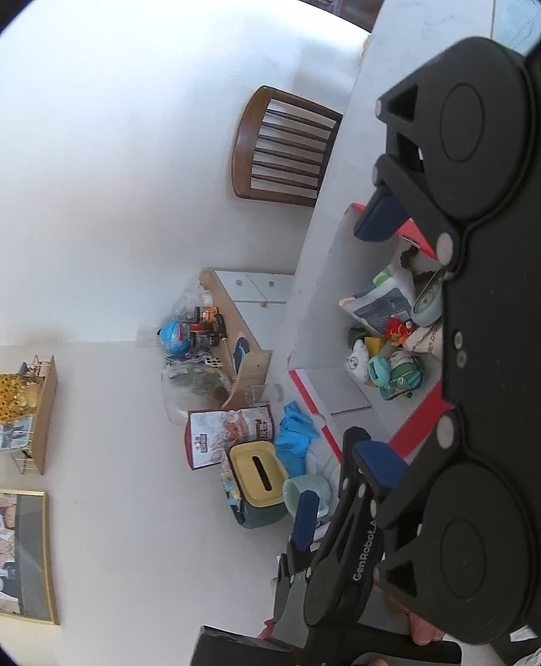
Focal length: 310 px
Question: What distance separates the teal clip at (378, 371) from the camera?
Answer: Relative to the camera, the teal clip at (378, 371) sits at a depth of 37.7 centimetres.

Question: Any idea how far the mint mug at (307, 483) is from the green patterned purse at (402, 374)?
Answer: The direct distance between the mint mug at (307, 483) and the green patterned purse at (402, 374) works out to 32.9 centimetres.

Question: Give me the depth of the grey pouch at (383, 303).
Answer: The distance from the camera to the grey pouch at (383, 303) is 37.1 centimetres.

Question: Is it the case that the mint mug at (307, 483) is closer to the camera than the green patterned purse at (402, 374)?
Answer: no

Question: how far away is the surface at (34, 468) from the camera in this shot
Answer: The range from the camera to the surface at (34, 468) is 60.9 centimetres.

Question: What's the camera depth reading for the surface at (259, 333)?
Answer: Measured from the camera, the surface at (259, 333) is 89.4 centimetres away.

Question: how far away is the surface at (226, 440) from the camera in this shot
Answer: The scene depth at the surface at (226, 440) is 74.7 centimetres.

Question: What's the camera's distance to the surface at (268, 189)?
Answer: Looking through the camera, the surface at (268, 189) is about 108.4 centimetres away.

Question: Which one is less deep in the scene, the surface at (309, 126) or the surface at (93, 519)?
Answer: The surface at (309, 126) and the surface at (93, 519) differ in depth, and the closer of them is the surface at (93, 519).

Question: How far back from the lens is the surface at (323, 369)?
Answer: The z-distance from the camera to the surface at (323, 369) is 52.1 centimetres.

